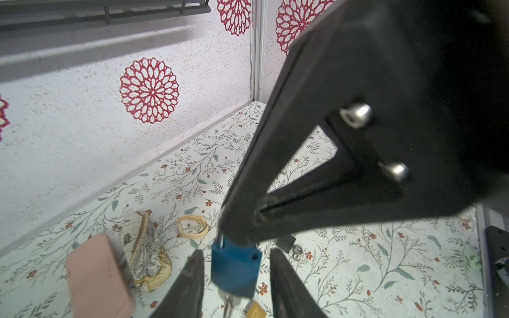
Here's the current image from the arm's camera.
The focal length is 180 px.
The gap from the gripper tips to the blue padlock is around 0.9 cm.
